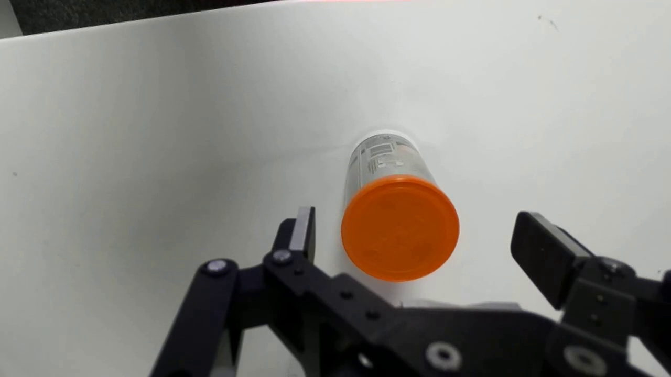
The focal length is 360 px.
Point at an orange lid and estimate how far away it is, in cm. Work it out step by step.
Pixel: (399, 226)
Edges: (341, 228), (458, 228)
Size in the image = 458 − 341 = 117 px
True size ≈ 7.7 cm
Depth = focal length × true size / size in the image = 360 × 7.7 / 117 = 23.7 cm
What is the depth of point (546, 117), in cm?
32.7
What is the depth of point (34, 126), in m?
0.372
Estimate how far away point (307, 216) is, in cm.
15.3
